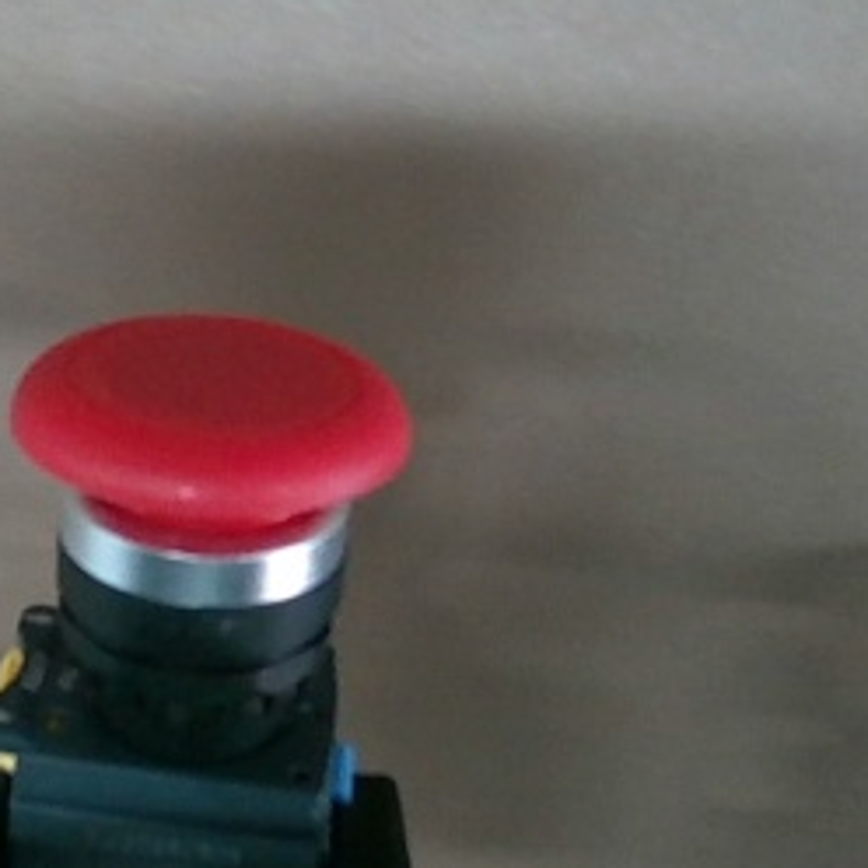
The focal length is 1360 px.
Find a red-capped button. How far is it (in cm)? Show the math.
Position in the image: (225, 428)
Endpoints: (19, 387), (400, 467)
Size in the image = √((400 − 19)² + (467 − 387)²) = 389 px
True size ≈ 3.8 cm
Distance from the camera = focal length × true size ÷ size in the image = 1360 × 3.8 ÷ 389 = 13.3 cm
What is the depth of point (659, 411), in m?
0.181
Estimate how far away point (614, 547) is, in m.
0.186
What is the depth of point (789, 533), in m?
0.183
